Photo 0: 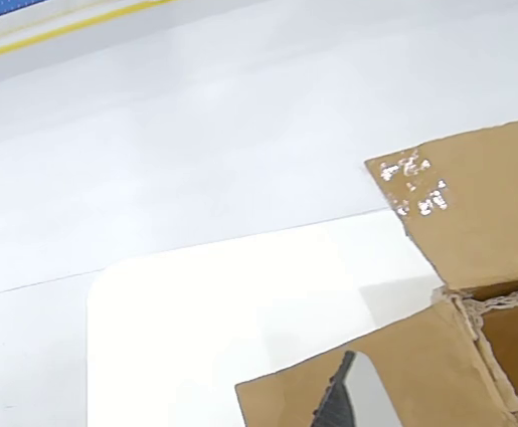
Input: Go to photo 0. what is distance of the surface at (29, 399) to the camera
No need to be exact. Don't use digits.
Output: One hundred nine centimetres.
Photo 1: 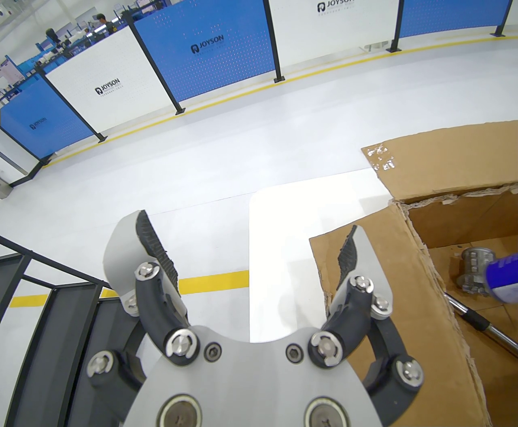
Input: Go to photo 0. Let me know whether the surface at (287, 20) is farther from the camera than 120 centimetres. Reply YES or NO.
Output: YES.
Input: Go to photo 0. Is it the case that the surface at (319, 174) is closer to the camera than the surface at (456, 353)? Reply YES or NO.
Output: NO.
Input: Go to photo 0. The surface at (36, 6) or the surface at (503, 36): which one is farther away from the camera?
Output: The surface at (36, 6).
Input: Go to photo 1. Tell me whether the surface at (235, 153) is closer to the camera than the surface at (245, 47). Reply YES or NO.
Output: YES.
